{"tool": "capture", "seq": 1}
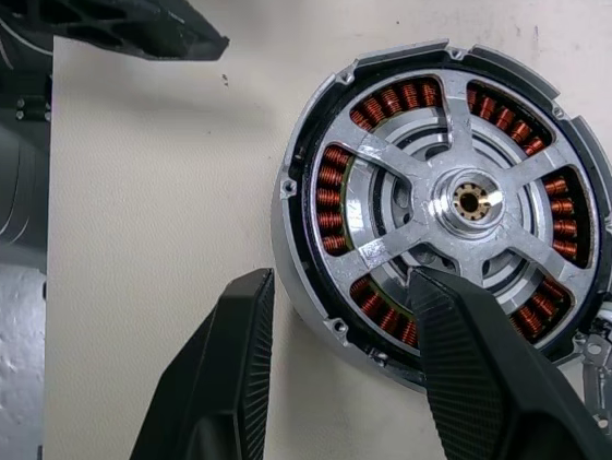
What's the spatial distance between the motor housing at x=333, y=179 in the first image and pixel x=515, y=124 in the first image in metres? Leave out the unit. 0.053
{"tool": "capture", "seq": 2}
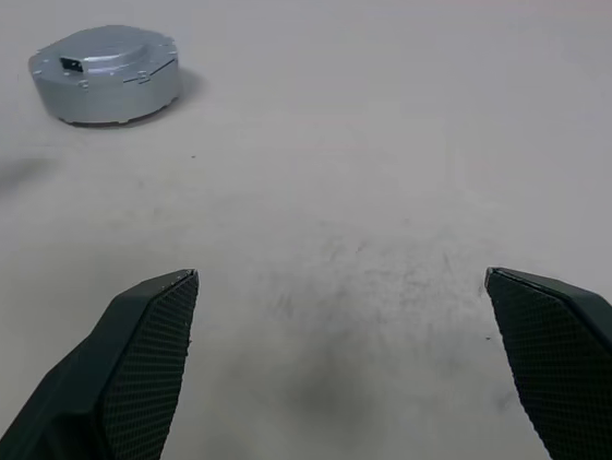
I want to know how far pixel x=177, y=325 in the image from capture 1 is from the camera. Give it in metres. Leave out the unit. 0.116
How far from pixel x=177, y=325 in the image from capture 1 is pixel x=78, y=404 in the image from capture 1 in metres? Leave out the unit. 0.031
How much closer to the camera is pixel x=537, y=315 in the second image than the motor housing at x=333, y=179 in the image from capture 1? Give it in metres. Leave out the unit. 0.024
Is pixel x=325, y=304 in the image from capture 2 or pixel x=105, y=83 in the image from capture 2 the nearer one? pixel x=325, y=304 in the image from capture 2
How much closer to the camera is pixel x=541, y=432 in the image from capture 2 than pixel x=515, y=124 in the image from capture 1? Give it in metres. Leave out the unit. 0.036
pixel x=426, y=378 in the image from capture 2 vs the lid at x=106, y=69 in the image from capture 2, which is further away lid at x=106, y=69 in the image from capture 2
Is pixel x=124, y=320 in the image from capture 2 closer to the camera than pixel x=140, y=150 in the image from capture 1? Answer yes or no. yes
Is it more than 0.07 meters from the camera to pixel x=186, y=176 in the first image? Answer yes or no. yes
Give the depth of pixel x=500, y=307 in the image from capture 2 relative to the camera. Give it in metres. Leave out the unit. 0.098
